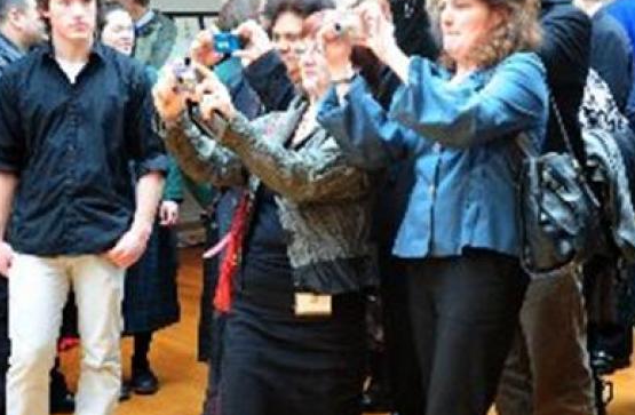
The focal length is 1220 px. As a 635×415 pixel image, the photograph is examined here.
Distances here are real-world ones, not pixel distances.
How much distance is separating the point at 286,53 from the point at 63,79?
2.59 ft

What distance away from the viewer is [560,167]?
8.04ft

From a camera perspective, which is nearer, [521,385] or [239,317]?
[239,317]

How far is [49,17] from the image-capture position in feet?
11.1

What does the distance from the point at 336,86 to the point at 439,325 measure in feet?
1.74

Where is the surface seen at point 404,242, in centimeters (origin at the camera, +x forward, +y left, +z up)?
(249, -18, -7)

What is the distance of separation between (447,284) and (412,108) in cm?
37

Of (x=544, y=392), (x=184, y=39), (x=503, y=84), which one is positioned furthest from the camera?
(x=184, y=39)

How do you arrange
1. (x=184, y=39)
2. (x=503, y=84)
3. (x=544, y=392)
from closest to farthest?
(x=503, y=84) → (x=544, y=392) → (x=184, y=39)

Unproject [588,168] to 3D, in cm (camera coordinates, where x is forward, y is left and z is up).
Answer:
(312, -70, 10)

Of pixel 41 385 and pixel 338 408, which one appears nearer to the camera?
pixel 338 408

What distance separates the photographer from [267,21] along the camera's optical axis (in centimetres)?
302

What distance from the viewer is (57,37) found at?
340 cm

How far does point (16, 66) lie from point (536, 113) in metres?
1.65

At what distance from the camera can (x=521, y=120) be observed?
7.78 feet

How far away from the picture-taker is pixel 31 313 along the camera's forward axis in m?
3.37

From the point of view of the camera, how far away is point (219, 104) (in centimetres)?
255

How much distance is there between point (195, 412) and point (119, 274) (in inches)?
43.8

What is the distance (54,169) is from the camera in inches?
132

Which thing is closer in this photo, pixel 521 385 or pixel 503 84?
pixel 503 84

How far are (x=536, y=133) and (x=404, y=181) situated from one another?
0.31 meters

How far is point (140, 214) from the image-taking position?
3462 mm

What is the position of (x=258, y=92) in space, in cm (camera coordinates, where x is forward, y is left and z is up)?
(306, 15, 29)
